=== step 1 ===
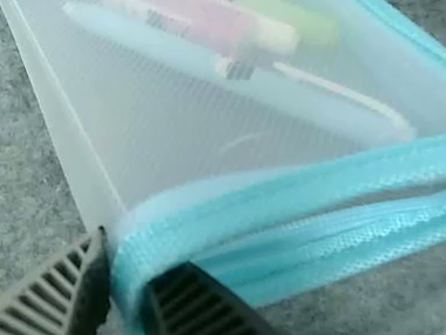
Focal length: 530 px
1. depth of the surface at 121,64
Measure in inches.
8.2 inches
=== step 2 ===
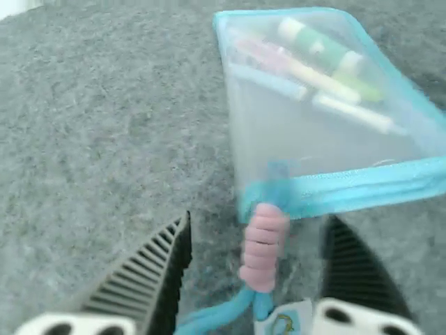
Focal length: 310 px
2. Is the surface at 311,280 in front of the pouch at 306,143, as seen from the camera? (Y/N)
Y
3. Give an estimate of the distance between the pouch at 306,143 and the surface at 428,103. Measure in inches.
3.4 inches
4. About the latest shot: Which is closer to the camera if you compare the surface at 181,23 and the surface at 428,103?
the surface at 428,103
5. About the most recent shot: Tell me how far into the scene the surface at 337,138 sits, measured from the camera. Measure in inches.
8.1 inches
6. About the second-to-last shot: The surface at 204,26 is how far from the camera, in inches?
8.6 inches
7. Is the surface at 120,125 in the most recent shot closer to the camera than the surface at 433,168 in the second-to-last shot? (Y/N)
N
